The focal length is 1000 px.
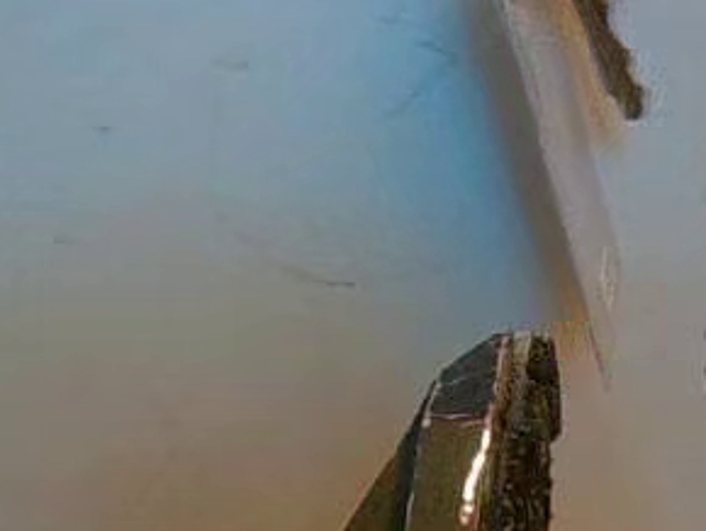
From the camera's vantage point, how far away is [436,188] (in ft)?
0.611

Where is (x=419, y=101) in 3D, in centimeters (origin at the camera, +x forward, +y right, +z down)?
(18.3, 1.3, -3.0)

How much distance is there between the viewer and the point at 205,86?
0.164m

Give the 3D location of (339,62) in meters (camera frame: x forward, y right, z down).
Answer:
(0.175, -0.002, -0.036)

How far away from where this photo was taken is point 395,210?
183mm

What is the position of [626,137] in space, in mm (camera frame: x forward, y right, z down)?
(209, 59, -28)

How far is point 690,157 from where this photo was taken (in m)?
0.224

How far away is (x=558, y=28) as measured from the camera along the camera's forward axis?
0.634 feet

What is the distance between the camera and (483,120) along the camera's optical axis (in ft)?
0.623

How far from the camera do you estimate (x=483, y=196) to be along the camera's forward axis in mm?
191

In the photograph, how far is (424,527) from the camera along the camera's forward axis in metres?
0.079

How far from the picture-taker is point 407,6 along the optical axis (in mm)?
180
